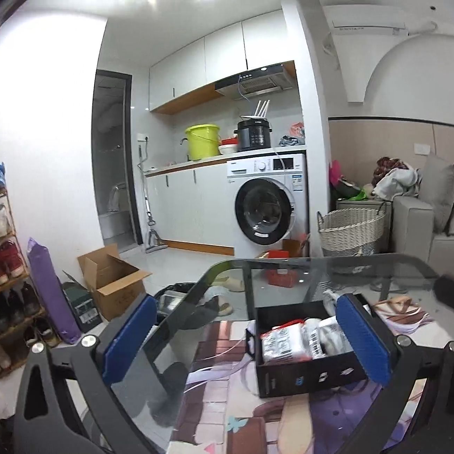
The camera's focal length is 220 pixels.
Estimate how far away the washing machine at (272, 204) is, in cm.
164.2
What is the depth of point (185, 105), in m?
2.086
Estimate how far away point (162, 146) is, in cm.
228.6
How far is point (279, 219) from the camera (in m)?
1.423
